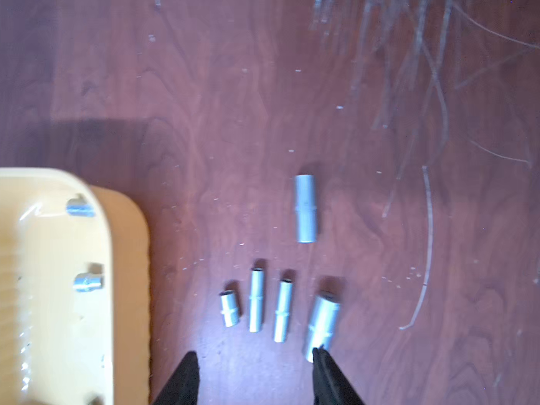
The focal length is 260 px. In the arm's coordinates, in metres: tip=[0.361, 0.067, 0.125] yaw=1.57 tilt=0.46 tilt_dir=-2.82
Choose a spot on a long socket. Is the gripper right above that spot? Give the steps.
Long socket: pixel (256, 274)
Where the gripper would land: (283, 287)
Error right in the picture ~ -0.021 m
Error up in the picture ~ 0.008 m
Picture right, in the arm's axes = (cos(yaw), sin(yaw)) = (cos(1.57), sin(1.57)) = (0.001, 1.000)
Picture up, in the arm's axes = (-sin(yaw), cos(yaw)) = (-1.000, 0.001)
Move = error right * picture right + error up * picture up = -0.021 * (0.001, 1.000) + 0.008 * (-1.000, 0.001) = (-0.008, -0.021) m
New position = tip + move = (0.361, 0.067) + (-0.008, -0.021) = (0.353, 0.046) m
Distance to move = sqrt((-0.008)**2 + (-0.021)**2) = 0.022 m
Lined up (within 0.02 m)? 0.022 >= 0.02, so no
